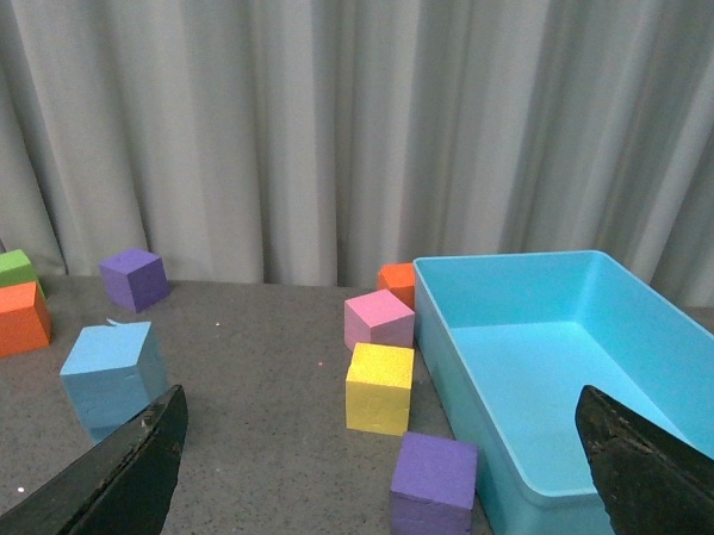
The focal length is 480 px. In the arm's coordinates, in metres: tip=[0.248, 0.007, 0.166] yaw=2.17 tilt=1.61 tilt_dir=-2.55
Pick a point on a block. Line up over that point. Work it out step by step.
Block: pixel (432, 495)
Going straight down, the gripper lands: below the image
Offset right in the image ≈ 0.055 m
Offset up in the image ≈ 0.146 m
Image right, in the arm's axes = (cos(yaw), sin(yaw)) = (cos(2.17), sin(2.17)) = (-0.564, 0.826)
Image up, in the arm's axes = (-sin(yaw), cos(yaw)) = (-0.826, -0.564)
Move = offset right · image right + offset up · image up = 0.055 · (-0.564, 0.826) + 0.146 · (-0.826, -0.564) = (-0.152, -0.037) m
Target = tip + move = (0.248, 0.007) + (-0.152, -0.037) = (0.096, -0.030) m
Distance to move = √((-0.152)² + (-0.037)²) = 0.156 m
Lined up already (within 0.02 m)? 0.156 ≥ 0.02, so no
